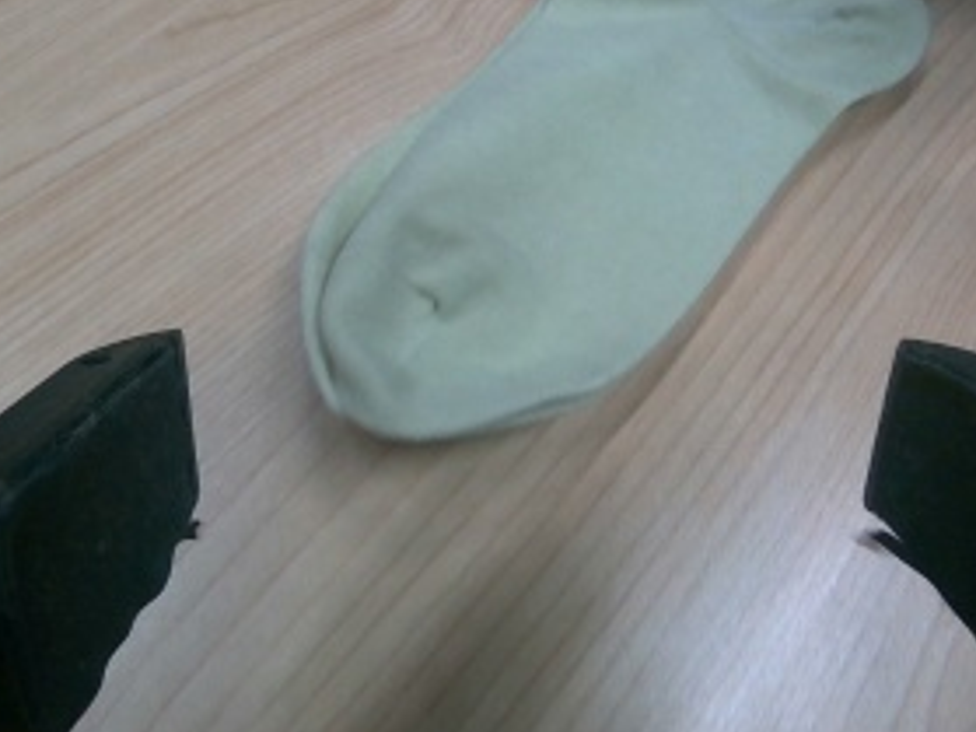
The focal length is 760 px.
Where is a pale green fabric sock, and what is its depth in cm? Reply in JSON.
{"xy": [526, 232], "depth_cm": 17.5}
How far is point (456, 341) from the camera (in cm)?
16.2
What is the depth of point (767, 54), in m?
0.204
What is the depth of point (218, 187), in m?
0.174
